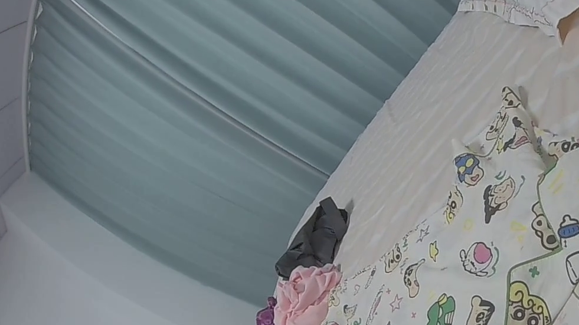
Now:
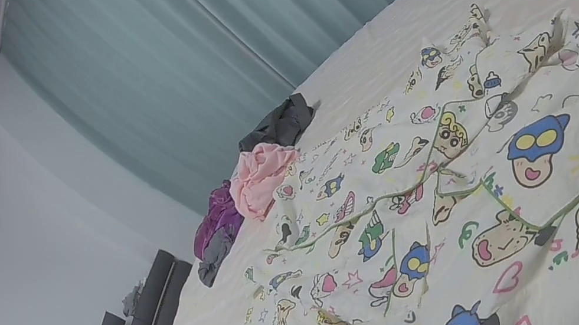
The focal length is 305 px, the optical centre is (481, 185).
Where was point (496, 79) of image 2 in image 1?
[575, 225]
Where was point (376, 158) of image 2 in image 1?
[428, 312]
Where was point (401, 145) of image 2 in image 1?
[457, 303]
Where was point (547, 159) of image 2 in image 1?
out of view
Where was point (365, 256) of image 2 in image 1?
out of view
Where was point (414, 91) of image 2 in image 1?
[457, 218]
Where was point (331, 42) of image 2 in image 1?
[353, 123]
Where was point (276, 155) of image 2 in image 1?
[315, 280]
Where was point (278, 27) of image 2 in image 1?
[298, 119]
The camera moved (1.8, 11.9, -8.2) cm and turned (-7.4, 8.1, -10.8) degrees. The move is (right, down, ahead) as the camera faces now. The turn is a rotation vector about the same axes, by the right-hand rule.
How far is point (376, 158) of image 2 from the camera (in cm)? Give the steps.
Same point in image 1: (428, 312)
Lens distortion: too large to triangulate
Depth by eye ≈ 40.0 cm
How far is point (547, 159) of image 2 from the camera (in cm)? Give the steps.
Same point in image 1: out of view, so can't triangulate
Depth by eye ≈ 19.6 cm
